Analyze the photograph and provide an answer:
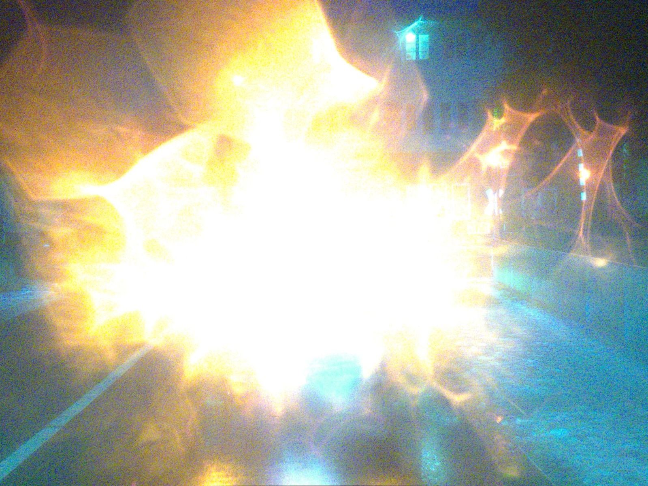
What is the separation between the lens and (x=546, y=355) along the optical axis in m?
14.4

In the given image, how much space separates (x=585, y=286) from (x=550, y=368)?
15.9 ft

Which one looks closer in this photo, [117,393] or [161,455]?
[161,455]

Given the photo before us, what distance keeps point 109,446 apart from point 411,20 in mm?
52786

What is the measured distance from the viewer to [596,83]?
953 inches

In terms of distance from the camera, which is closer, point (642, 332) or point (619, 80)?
point (642, 332)

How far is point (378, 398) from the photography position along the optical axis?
1058 cm

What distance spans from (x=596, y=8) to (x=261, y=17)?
41279 mm

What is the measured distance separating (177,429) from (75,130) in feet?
231

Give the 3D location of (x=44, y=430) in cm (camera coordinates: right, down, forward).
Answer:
(-195, 130, 966)

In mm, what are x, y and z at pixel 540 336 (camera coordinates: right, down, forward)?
(2563, 1103, 16416)

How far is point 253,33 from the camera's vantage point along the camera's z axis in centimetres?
6219

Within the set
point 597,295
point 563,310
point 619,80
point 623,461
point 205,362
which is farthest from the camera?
point 619,80

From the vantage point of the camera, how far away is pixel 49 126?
78.7 meters

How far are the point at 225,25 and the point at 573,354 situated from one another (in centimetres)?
4946

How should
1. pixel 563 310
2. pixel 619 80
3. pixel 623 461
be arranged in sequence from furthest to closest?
pixel 619 80, pixel 563 310, pixel 623 461

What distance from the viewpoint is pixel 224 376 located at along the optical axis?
1080 centimetres

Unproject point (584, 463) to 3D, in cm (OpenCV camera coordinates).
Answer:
(160, 134, 852)

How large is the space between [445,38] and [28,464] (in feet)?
175

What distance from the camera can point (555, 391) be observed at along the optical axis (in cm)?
1168

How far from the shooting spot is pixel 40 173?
6269 centimetres

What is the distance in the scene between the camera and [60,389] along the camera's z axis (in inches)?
483

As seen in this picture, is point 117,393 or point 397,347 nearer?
point 397,347
